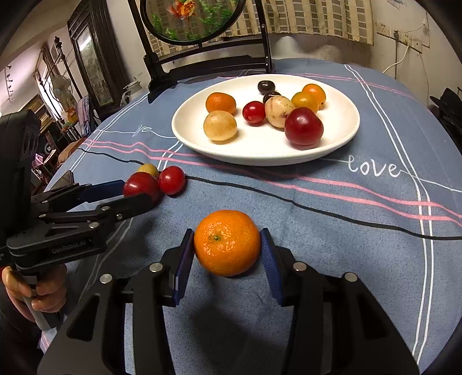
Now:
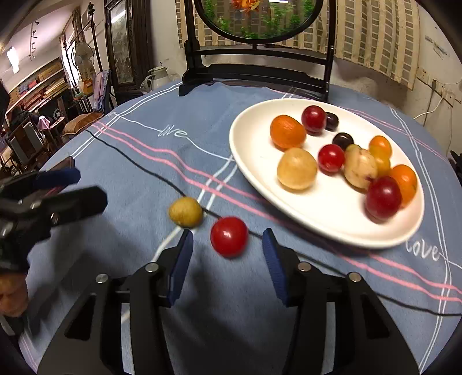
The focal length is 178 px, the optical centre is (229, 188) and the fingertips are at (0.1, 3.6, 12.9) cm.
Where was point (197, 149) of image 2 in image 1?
[159, 137]
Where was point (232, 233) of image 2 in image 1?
[170, 175]
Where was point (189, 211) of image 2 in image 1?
[147, 172]
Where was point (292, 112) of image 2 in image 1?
[231, 89]
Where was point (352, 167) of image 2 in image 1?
[268, 112]
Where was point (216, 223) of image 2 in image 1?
[162, 173]
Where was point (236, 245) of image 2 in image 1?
[174, 184]
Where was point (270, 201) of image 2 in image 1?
[200, 152]
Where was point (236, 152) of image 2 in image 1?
[174, 127]
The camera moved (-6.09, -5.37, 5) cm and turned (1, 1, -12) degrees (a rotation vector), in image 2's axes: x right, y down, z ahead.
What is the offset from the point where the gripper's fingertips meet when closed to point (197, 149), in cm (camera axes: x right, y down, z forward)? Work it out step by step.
Same point in image 1: (159, 137)
Lens distortion: too large to triangulate
Depth by eye ≈ 21.9 cm
Right of the camera = (x − centre x) × depth / focal length = (197 − 229) × 21.9 / 178 = -3.9 cm
Down from the camera = (y − centre y) × depth / focal length = (149 − 188) × 21.9 / 178 = -4.8 cm
From the fingertips = (right, down, depth) − fingertips = (-3.9, -4.8, 21.9) − (0.1, 3.6, 12.9) = (-4.0, -8.4, 9.0) cm
Between the fingers? no
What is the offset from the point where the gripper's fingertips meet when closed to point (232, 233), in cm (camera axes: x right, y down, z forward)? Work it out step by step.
Same point in image 1: (170, 175)
Lens distortion: small
Without the rotation = (170, 175) rotated by (-1, -1, 12) degrees = (170, 166)
Disparity in y = 166 − 233 = -67 px
Pixels from centre = 166 − 188 = -22 px
Depth = (focal length × move down − pixels from centre × move ahead) / disparity = (178 × (-5.37) − (-22) × 5) / (-67) = (-955.86 − (-110)) / (-67) = -845.86 / (-67) = 12.6 cm
Right of the camera = (x − centre x) × depth / focal length = (232 − 229) × 12.6 / 178 = 0.2 cm
Down from the camera = (y − centre y) × depth / focal length = (233 − 188) × 12.6 / 178 = 3.2 cm
From the fingertips = (right, down, depth) − fingertips = (0.2, 3.2, 12.6) − (0.1, 3.6, 12.9) = (0.1, -0.4, -0.3) cm
Between the fingers? yes
